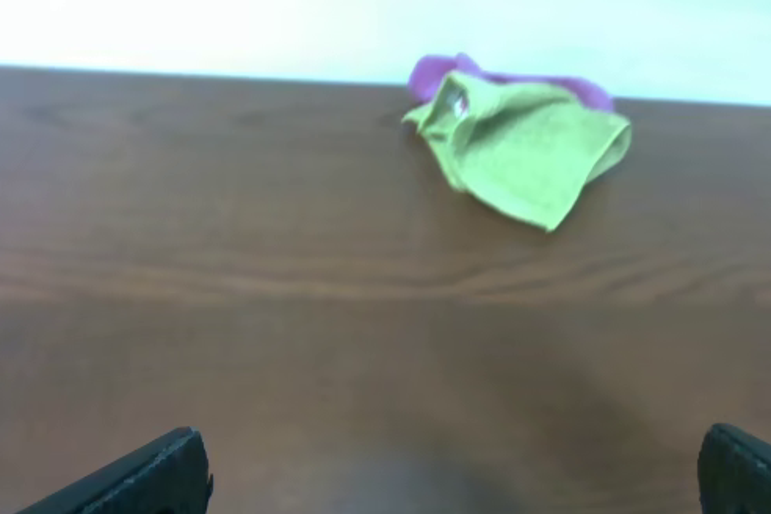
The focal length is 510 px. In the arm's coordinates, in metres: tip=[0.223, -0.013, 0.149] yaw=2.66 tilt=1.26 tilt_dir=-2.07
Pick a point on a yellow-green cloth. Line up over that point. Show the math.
Yellow-green cloth: at (521, 143)
Going straight down, the gripper lands: below the image
Error right in the image ~ 0.067 m
Error up in the image ~ 0.345 m
Image right, in the arm's axes = (cos(yaw), sin(yaw)) = (cos(2.66), sin(2.66)) = (-0.886, 0.463)
Image up, in the arm's axes = (-sin(yaw), cos(yaw)) = (-0.463, -0.886)
Move = error right * image right + error up * image up = 0.067 * (-0.886, 0.463) + 0.345 * (-0.463, -0.886) = (-0.219, -0.275) m
New position = tip + move = (0.223, -0.013) + (-0.219, -0.275) = (0.004, -0.288) m
Length of the move = sqrt((-0.219)**2 + (-0.275)**2) = 0.352 m
Lined up before moving (within 0.02 m)? 0.352 >= 0.02, so no
